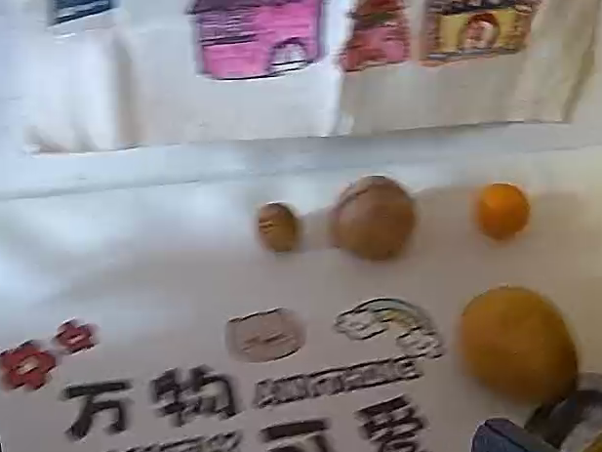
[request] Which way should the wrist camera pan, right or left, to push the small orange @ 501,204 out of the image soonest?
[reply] left
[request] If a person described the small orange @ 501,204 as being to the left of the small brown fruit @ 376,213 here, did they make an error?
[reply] yes
